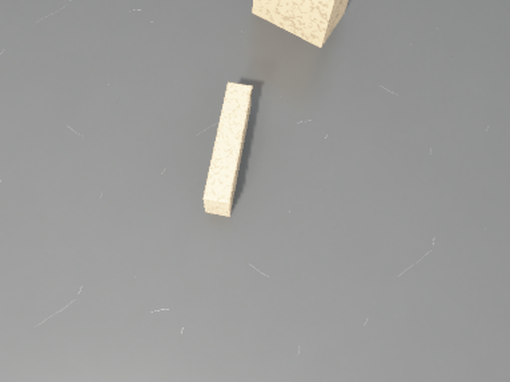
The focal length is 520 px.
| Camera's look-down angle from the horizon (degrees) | 73 |
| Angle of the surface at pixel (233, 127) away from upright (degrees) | 90 |
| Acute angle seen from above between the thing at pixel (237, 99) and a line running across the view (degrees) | 80 |
